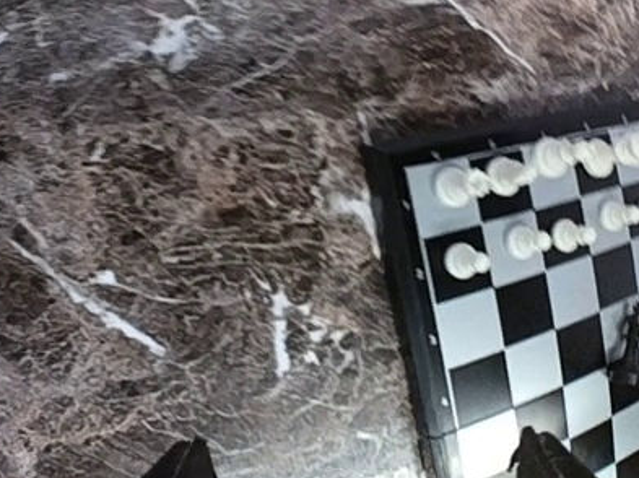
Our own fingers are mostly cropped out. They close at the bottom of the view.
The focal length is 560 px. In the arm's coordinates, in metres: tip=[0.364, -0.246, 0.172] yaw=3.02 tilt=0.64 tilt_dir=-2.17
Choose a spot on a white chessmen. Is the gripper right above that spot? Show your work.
White chessmen: pixel (465, 262)
Spot straight below the gripper: (250, 342)
Error right in the image ≈ 0.095 m
Error up in the image ≈ 0.034 m
Image right, in the arm's axes = (cos(yaw), sin(yaw)) = (cos(3.02), sin(3.02)) = (-0.993, 0.121)
Image up, in the arm's axes = (-sin(yaw), cos(yaw)) = (-0.121, -0.993)
Move = error right * image right + error up * image up = 0.095 * (-0.993, 0.121) + 0.034 * (-0.121, -0.993) = (-0.098, -0.022) m
New position = tip + move = (0.364, -0.246) + (-0.098, -0.022) = (0.266, -0.268) m
Length of the move = sqrt((-0.098)^2 + (-0.022)^2) = 0.100 m
Lined up (within 0.02 m)? 0.100 >= 0.02, so no
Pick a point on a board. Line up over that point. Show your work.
Board: pixel (512, 347)
Spot straight below the gripper: (250, 342)
Error right in the image ≈ 0.124 m
Error up in the image ≈ -0.010 m
Image right, in the arm's axes = (cos(yaw), sin(yaw)) = (cos(3.02), sin(3.02)) = (-0.993, 0.121)
Image up, in the arm's axes = (-sin(yaw), cos(yaw)) = (-0.121, -0.993)
Move = error right * image right + error up * image up = 0.124 * (-0.993, 0.121) + (-0.010) * (-0.121, -0.993) = (-0.122, 0.025) m
New position = tip + move = (0.364, -0.246) + (-0.122, 0.025) = (0.242, -0.221) m
Length of the move = sqrt((-0.122)^2 + 0.025^2) = 0.125 m
Already lined up (within 0.02 m)? 0.125 >= 0.02, so no
